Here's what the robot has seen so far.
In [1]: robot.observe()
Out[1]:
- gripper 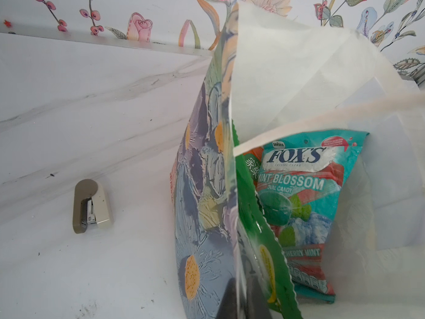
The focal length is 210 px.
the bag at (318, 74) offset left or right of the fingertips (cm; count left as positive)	-6.7
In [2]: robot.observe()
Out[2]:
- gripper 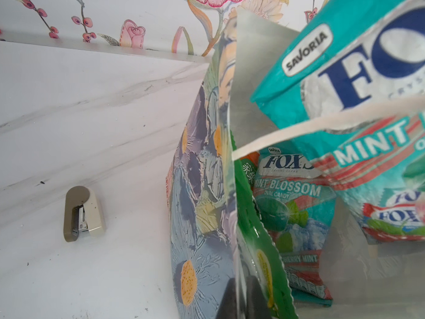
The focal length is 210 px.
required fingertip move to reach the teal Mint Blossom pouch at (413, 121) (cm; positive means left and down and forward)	-7.1, -6.7, 2.2
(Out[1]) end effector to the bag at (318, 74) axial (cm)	13.1
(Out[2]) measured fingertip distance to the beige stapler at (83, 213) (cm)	27.6
